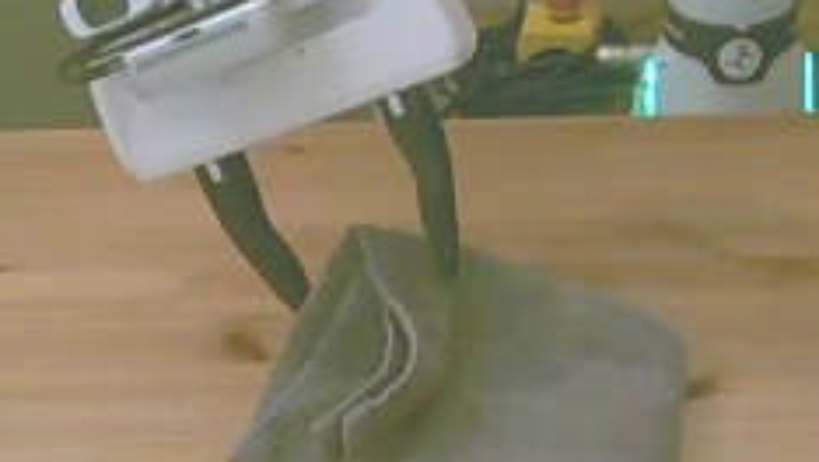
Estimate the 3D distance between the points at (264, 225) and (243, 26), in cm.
10.7
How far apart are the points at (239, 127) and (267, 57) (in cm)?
4.1
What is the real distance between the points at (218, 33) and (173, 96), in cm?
4.2
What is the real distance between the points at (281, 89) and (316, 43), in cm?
3.1
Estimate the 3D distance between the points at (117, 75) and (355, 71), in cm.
12.8
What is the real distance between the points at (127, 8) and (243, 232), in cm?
12.9
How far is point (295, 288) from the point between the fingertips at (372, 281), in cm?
4.2
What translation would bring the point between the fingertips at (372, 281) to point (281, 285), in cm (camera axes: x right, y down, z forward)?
-4.8, 0.2, 0.1
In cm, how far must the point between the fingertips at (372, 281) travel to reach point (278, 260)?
5.1
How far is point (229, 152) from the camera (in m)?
0.711
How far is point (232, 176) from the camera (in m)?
0.714
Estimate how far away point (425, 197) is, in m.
0.691
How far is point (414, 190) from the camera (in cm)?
69.1
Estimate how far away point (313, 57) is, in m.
0.673
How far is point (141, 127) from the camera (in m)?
0.709
